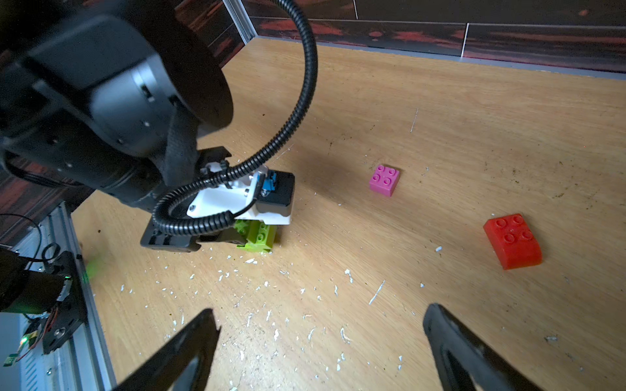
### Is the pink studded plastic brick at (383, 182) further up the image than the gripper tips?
Yes.

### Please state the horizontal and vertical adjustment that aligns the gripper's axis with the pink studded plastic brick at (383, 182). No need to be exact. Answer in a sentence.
To line the gripper up with the pink studded plastic brick at (383, 182) in its own frame, it should move 90 mm right and 32 mm down.

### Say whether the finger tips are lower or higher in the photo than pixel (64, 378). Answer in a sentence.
The finger tips are higher in the photo.

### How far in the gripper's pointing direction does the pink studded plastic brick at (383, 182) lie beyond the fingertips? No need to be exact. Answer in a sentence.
The forward distance from the fingertips along the approach axis to the pink studded plastic brick at (383, 182) is 210 mm.

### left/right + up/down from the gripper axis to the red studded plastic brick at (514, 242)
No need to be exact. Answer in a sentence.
To center the red studded plastic brick at (514, 242) on the tool axis, the gripper moves 199 mm right and 52 mm down.

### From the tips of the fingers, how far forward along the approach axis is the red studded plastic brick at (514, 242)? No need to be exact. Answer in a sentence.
Along the tool axis, the red studded plastic brick at (514, 242) sits beyond the tool tip by 117 mm.

